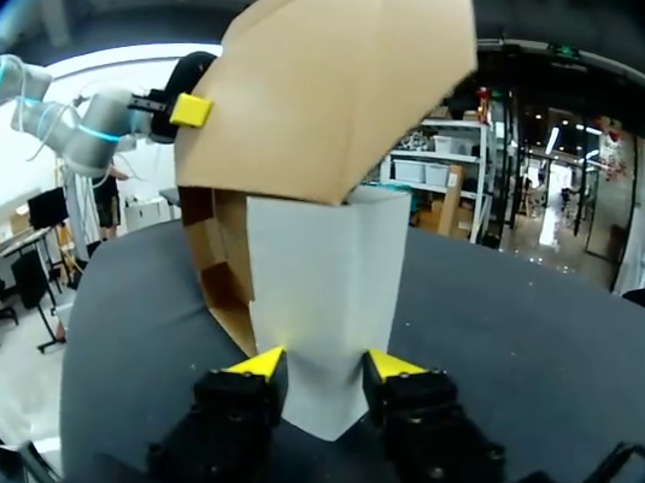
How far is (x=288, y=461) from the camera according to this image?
0.337 feet

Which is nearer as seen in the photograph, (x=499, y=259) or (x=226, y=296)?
(x=226, y=296)

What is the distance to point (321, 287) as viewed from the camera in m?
0.089

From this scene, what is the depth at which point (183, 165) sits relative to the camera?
7.04 inches

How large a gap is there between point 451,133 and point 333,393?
2.992 meters

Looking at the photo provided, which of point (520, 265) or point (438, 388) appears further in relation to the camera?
point (520, 265)

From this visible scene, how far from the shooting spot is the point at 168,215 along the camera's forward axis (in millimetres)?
2379

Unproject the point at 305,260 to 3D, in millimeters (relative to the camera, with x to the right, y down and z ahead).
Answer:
(-6, 7, 90)

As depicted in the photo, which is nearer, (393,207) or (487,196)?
(393,207)

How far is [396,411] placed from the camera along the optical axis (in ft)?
0.208

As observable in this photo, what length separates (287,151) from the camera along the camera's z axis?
0.309 ft

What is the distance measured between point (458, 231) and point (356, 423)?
2684mm

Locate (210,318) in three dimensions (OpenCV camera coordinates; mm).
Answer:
(-119, 81, 241)

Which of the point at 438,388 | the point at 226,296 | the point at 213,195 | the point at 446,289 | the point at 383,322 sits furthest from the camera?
the point at 446,289

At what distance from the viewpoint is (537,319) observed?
213 mm

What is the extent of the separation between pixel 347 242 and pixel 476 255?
442 millimetres

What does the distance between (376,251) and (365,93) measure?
0.056 meters

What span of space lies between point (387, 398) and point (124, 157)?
2.951 meters

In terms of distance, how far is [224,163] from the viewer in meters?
0.129

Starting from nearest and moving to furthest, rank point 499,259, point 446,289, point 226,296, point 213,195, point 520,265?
point 213,195 < point 226,296 < point 446,289 < point 520,265 < point 499,259

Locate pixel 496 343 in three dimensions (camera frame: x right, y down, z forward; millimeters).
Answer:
(170, 98, 190)

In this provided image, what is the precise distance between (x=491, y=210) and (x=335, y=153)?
2.927 meters

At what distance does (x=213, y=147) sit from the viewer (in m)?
0.141
